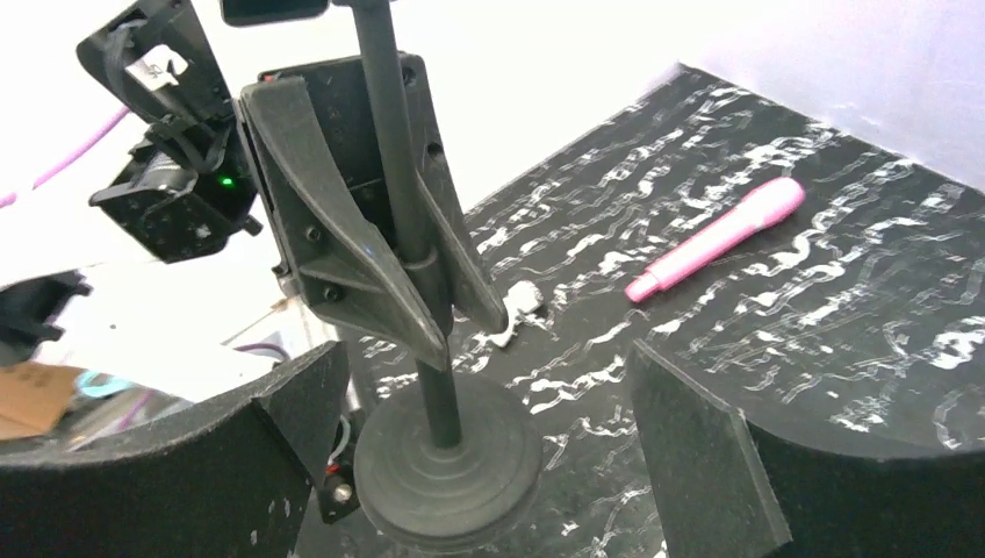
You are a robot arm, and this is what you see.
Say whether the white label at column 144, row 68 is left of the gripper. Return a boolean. true
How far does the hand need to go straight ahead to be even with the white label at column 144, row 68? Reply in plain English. Estimated 144 millimetres.
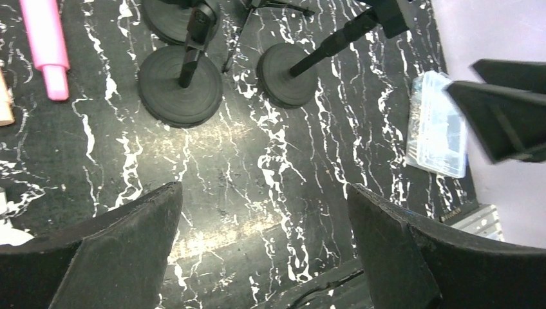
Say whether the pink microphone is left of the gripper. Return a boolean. true
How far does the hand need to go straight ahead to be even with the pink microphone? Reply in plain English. Estimated 210 millimetres.
